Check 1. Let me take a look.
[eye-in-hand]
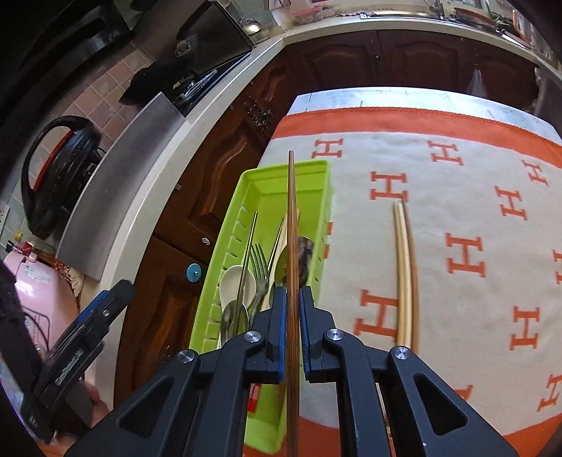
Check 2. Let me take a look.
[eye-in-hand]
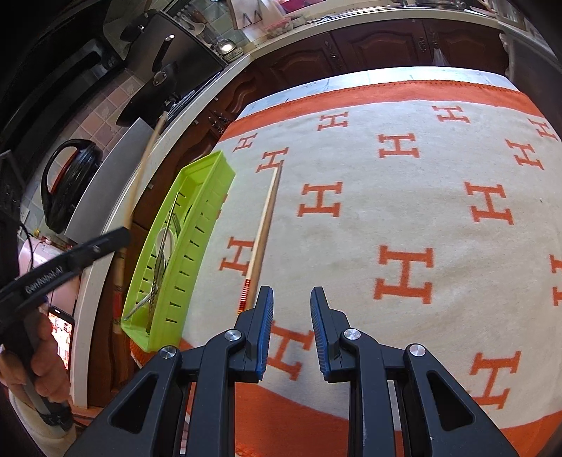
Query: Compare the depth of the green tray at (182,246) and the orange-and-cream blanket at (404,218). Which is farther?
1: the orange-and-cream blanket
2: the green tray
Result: 2
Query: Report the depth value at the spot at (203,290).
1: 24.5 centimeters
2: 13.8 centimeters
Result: 1
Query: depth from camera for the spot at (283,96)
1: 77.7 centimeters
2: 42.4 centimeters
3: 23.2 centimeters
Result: 2
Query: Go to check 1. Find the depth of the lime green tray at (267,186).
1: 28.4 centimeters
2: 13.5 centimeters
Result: 1
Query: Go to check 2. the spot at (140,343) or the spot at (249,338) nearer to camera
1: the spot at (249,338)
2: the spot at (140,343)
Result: 1
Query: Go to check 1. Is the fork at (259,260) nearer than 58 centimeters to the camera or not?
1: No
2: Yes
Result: 2
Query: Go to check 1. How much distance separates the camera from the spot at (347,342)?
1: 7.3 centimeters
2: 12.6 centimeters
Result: 1
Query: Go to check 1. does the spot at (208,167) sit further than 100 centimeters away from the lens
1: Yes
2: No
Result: 2
